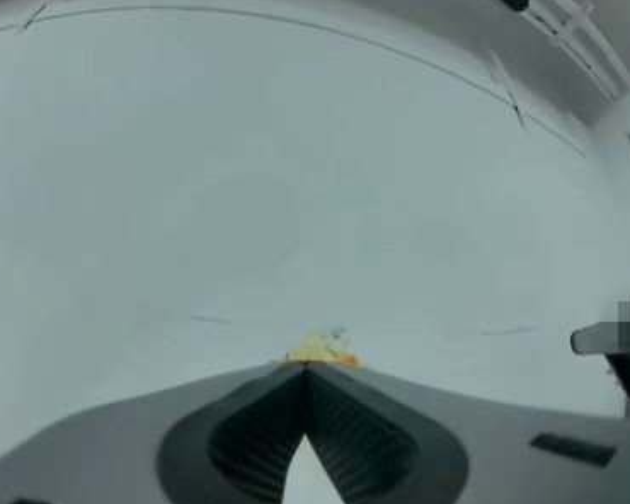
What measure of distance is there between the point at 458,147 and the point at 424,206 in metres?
0.325

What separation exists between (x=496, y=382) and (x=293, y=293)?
0.612 meters

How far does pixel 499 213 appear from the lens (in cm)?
75.4

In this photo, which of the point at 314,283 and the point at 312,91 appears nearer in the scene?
the point at 314,283

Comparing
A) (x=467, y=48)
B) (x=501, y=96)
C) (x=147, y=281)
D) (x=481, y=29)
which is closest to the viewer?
(x=147, y=281)

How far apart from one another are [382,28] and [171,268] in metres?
1.312

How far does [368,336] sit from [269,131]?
54.3 cm

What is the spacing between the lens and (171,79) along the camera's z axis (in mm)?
570

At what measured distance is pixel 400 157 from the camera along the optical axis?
69.7 centimetres

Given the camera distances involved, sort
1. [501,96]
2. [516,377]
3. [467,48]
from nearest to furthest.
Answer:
[516,377]
[501,96]
[467,48]

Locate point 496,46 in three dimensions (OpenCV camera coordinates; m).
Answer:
(1.271, -1.379, 1.257)

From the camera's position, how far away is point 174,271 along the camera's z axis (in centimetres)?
46.7

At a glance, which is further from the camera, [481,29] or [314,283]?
[481,29]

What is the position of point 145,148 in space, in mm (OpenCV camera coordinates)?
(-399, -242, 507)

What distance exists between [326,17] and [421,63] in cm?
43.7

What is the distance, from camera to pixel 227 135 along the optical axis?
22.52 inches

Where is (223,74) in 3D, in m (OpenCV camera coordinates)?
(-0.259, -0.515, 0.618)

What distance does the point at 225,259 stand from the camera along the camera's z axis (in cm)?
50.1

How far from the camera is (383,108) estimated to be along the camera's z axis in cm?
73.8

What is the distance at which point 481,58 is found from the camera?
113.7 centimetres

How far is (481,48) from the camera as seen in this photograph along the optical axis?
1181 mm

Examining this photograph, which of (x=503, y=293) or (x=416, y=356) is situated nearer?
(x=416, y=356)

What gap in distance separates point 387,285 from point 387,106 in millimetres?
571
